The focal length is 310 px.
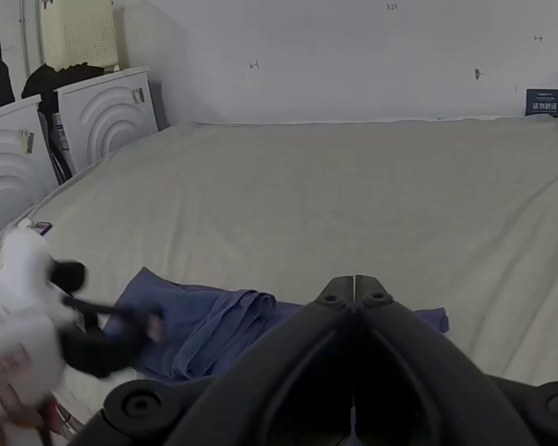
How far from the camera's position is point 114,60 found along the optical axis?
1.432 meters

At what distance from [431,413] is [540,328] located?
1.188 ft

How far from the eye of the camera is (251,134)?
1.150 meters

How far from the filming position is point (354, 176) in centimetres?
70.1

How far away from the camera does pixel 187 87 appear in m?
1.504

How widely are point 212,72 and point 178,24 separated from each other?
1.092 ft

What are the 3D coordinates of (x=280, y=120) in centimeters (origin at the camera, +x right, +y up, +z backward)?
(-0.2, 46.9, -137.9)

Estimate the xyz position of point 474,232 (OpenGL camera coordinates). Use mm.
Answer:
(318, -29, -442)

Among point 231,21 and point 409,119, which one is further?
point 231,21

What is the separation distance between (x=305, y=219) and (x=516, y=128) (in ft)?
2.676

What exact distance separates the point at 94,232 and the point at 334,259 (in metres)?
0.557

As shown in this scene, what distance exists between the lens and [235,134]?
1.181 meters

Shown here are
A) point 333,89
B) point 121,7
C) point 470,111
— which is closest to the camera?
point 470,111

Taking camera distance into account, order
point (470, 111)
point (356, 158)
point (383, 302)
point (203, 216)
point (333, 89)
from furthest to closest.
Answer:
point (333, 89)
point (470, 111)
point (356, 158)
point (203, 216)
point (383, 302)

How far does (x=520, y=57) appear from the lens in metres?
0.806

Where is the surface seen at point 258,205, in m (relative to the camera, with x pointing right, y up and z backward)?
(-0.044, 0.035, -0.659)

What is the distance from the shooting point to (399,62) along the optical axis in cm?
102.8

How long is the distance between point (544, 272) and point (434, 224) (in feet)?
0.673

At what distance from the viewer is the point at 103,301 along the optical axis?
47.8 centimetres

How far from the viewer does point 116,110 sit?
1.292m

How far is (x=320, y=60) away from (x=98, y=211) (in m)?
1.005

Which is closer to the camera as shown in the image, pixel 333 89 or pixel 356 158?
pixel 356 158

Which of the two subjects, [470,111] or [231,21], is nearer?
[470,111]
